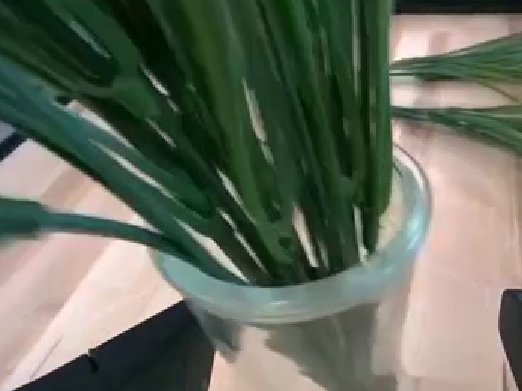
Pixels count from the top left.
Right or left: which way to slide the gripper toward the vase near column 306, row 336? Left
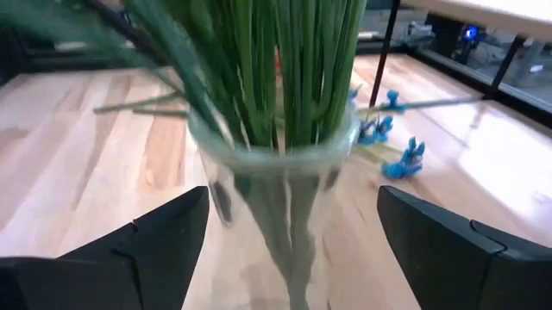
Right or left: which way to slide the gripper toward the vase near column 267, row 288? Left
